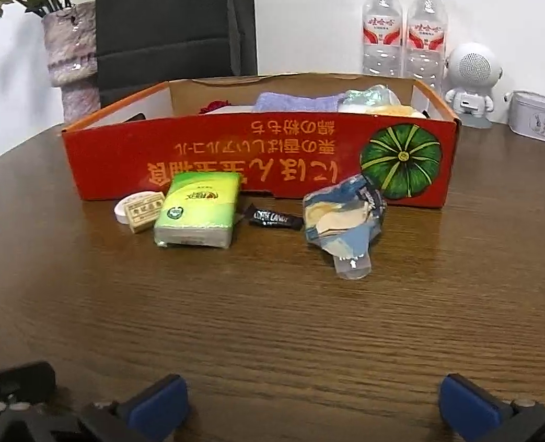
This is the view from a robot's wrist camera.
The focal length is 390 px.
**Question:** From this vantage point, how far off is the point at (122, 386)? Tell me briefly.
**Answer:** Estimated at 0.156m.

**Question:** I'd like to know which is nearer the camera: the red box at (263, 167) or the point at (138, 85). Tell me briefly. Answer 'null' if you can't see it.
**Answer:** The red box at (263, 167) is nearer the lens.

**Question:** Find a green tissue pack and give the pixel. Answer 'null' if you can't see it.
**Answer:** (197, 217)

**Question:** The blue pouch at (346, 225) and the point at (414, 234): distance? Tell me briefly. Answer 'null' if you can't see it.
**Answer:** The distance is about 0.059m.

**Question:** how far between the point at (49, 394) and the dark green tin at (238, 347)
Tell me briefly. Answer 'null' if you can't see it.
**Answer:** null

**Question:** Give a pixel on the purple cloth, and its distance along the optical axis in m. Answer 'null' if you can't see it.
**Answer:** (299, 102), 0.404m

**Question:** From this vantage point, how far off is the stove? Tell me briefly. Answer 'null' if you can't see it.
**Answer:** null

